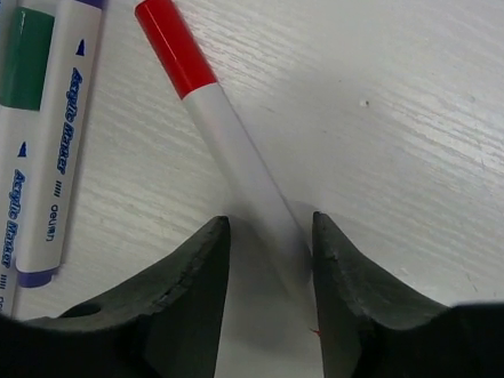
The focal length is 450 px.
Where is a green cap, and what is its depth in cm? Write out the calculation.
Pixel: (31, 26)
Edge pixels: (18, 107), (34, 10)
Size in the image = sqrt((34 - 18)^2 + (107 - 10)^2) = 98 px
Actual size: about 3.0 cm
Depth = focal length * actual size / size in the image = 450 * 3.0 / 98 = 13.8 cm
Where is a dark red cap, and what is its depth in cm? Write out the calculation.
Pixel: (161, 21)
Edge pixels: (157, 54), (191, 35)
Size in the image = sqrt((191 - 157)^2 + (54 - 35)^2) = 39 px
Actual size: about 1.2 cm
Depth = focal length * actual size / size in the image = 450 * 1.2 / 39 = 13.8 cm
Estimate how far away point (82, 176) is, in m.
0.148
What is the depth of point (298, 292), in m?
0.154
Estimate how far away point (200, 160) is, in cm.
14.8
